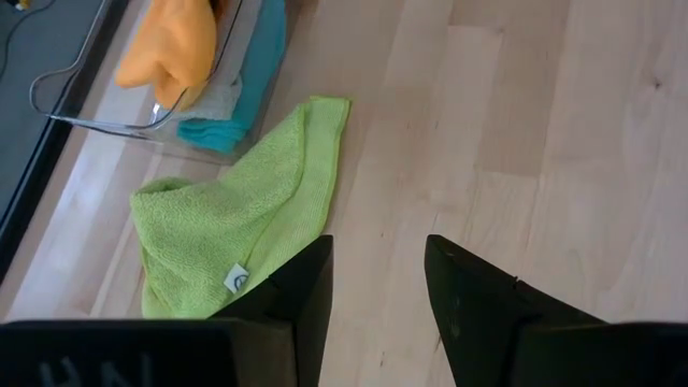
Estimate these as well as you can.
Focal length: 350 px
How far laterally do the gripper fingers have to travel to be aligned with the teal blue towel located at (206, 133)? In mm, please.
140 left
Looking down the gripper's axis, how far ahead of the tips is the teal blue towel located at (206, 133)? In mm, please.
223
